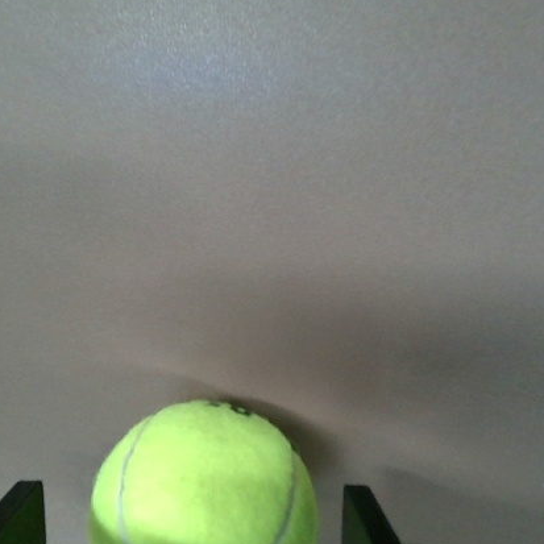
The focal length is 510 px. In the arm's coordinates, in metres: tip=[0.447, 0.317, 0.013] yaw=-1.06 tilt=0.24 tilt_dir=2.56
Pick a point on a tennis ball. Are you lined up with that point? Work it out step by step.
Tennis ball: pixel (203, 522)
Spot straight below the gripper: (197, 495)
Gap right in the picture ≈ 0.011 m
Gap up in the picture ≈ 0.016 m, ignoring height (the point only appears below the landing spot because of the viewpoint)
Picture right, in the arm's axes = (cos(yaw), sin(yaw)) = (cos(-1.06), sin(-1.06)) = (0.489, -0.872)
Picture up, in the arm's axes = (-sin(yaw), cos(yaw)) = (0.872, 0.489)
Move = gap right * picture right + gap up * picture up = 0.011 * (0.489, -0.872) + 0.016 * (0.872, 0.489) = (0.019, -0.002) m
Goal = tip + move = (0.447, 0.317) + (0.019, -0.002) = (0.466, 0.315) m
Length of the move = sqrt(0.019^2 + (-0.002)^2) = 0.019 m
Lined up (within 0.02 m)? 0.019 < 0.02, so yes
